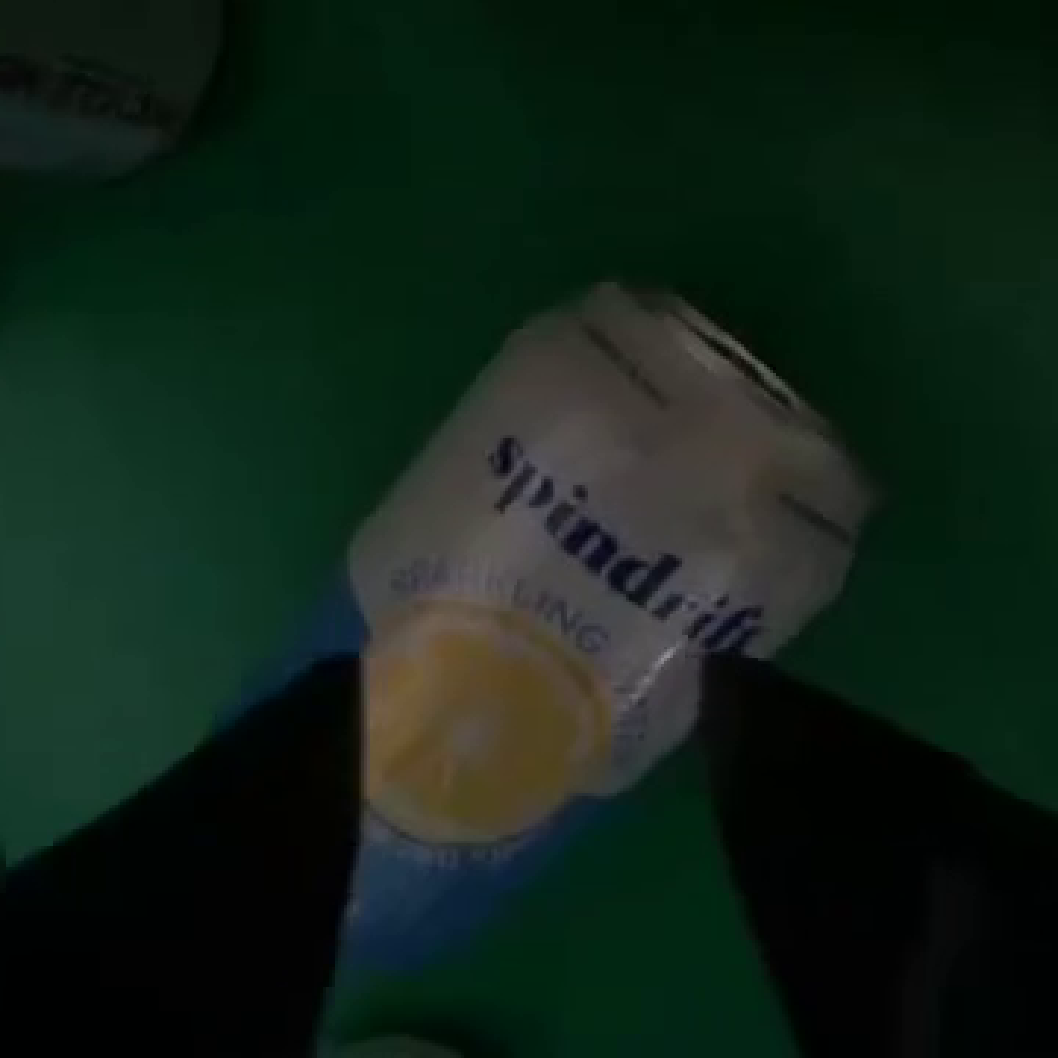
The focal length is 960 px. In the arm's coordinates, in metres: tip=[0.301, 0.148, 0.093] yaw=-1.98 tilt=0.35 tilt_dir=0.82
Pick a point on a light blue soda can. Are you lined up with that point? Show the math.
Light blue soda can: at (621, 527)
Spot straight below the gripper: (577, 622)
Gap right in the picture: about 0.006 m
Gap up in the picture: about 0.014 m
Picture right, in the arm's axes = (cos(yaw), sin(yaw)) = (cos(-1.98), sin(-1.98)) = (-0.398, -0.917)
Picture up, in the arm's axes = (-sin(yaw), cos(yaw)) = (0.917, -0.398)
Move = gap right * picture right + gap up * picture up = 0.006 * (-0.398, -0.917) + 0.014 * (0.917, -0.398) = (0.010, -0.011) m
Goal = tip + move = (0.301, 0.148) + (0.010, -0.011) = (0.311, 0.137) m
Length of the move = sqrt(0.010^2 + (-0.011)^2) = 0.015 m
Lined up (within 0.02 m)? 0.015 < 0.02, so yes
